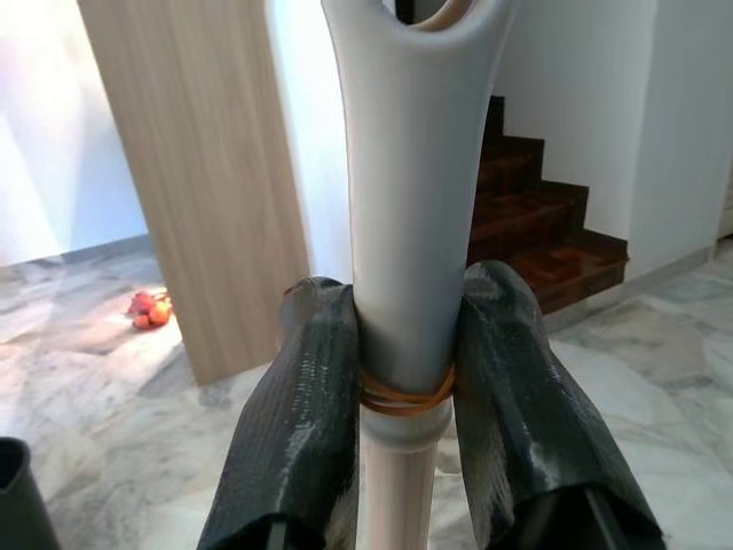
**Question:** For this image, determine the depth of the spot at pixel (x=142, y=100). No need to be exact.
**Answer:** 114 cm.

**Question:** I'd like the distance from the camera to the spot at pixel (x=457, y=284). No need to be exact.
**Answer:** 8 cm.

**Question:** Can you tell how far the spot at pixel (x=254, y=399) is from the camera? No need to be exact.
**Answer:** 7 cm.

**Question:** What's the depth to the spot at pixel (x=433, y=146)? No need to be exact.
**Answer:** 7 cm.

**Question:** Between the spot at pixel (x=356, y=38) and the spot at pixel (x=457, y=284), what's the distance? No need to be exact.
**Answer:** 4 cm.

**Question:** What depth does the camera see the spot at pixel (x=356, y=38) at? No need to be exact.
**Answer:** 6 cm.

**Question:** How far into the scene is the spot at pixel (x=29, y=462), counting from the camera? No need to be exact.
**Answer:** 88 cm.

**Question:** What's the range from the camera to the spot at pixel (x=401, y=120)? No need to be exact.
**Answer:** 6 cm.

